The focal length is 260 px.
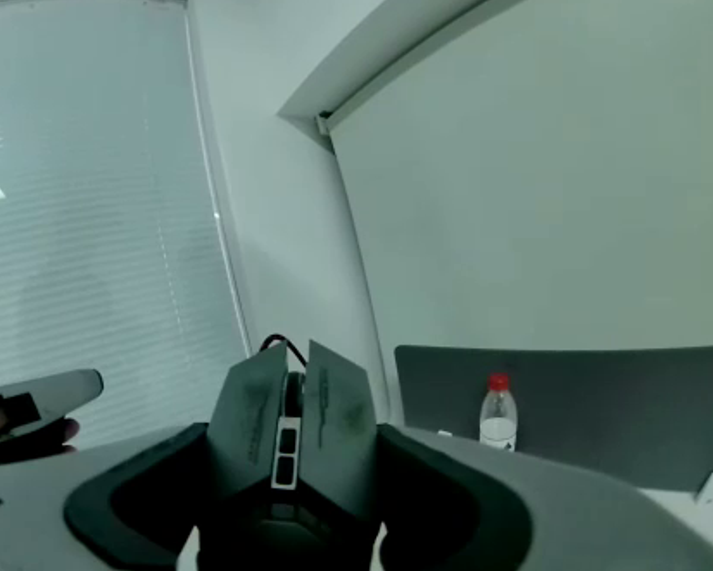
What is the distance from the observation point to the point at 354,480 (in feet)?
0.249

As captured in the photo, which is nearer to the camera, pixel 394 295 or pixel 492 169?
pixel 492 169

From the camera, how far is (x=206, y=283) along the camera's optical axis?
53.3 centimetres

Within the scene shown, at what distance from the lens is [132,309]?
0.412 meters

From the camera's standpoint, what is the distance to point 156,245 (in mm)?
462

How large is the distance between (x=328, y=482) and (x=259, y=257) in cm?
60.1

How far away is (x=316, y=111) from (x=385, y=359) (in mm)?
787

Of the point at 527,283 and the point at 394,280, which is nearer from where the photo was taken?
the point at 527,283

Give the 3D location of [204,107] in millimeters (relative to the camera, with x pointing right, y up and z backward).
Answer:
(-381, 498, -553)

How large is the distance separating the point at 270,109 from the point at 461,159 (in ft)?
1.812

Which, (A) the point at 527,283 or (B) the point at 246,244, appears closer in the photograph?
(A) the point at 527,283

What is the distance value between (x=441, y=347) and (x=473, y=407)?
12.3 centimetres

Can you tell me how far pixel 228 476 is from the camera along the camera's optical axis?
2.60 inches

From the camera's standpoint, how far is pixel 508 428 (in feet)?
1.157

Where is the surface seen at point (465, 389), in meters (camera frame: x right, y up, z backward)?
(0.198, -0.178, -0.445)

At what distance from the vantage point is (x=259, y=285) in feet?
1.979

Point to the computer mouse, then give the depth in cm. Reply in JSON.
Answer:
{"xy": [289, 433], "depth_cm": 8.9}

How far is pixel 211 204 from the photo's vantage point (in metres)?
0.560
